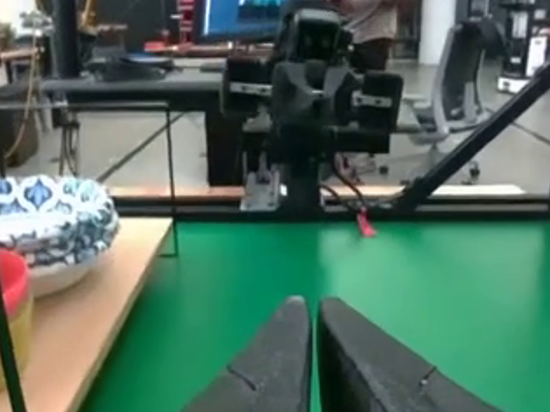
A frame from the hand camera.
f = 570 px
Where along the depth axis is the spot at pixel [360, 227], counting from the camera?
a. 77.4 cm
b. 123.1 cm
a
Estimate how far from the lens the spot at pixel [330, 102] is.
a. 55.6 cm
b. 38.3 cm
a
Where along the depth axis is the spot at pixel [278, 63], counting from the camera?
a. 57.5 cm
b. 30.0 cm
a
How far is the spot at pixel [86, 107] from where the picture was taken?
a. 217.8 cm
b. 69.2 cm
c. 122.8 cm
c
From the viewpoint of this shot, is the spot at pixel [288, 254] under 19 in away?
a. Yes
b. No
b
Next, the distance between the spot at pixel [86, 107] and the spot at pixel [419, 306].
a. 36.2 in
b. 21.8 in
a
